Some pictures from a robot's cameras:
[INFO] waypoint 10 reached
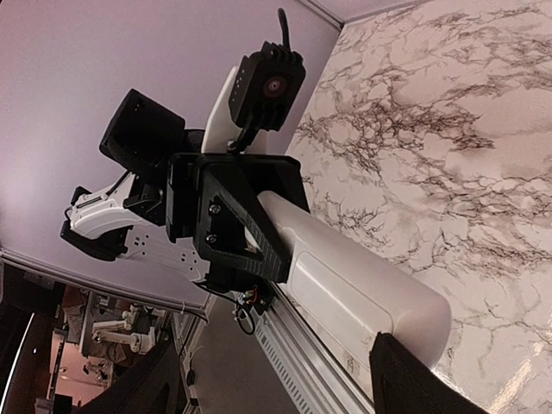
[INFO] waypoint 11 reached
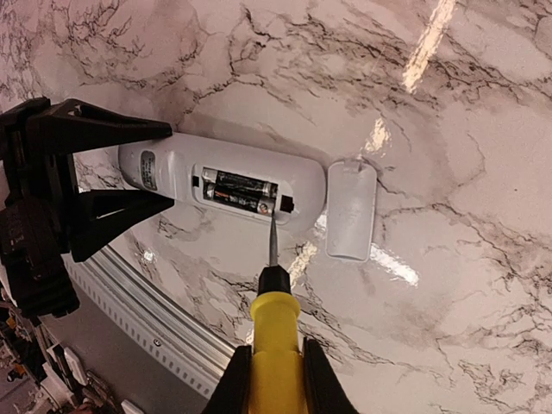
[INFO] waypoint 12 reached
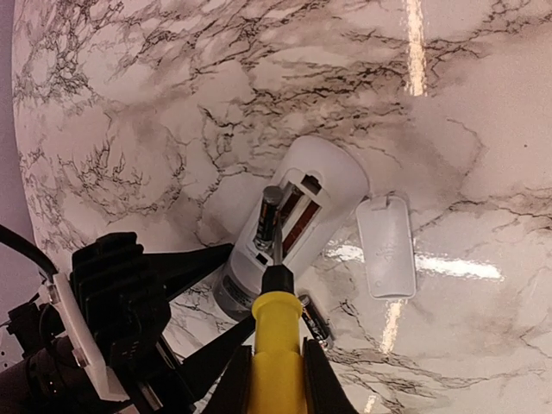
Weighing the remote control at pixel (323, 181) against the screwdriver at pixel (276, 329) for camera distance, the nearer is the screwdriver.
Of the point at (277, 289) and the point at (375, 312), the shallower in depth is the point at (277, 289).
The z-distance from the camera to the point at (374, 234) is 15 cm.
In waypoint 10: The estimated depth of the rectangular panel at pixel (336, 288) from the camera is 11 cm.
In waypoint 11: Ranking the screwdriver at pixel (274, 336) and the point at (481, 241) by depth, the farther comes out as the point at (481, 241).
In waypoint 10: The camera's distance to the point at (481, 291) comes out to 27 cm.
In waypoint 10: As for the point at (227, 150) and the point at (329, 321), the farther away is the point at (227, 150).
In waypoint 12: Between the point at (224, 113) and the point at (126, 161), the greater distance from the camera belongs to the point at (126, 161).
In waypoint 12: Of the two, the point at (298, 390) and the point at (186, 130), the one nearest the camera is the point at (298, 390).
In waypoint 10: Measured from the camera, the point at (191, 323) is 100 cm away.
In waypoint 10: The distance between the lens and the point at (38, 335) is 390 cm.
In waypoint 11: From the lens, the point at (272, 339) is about 9 cm away.
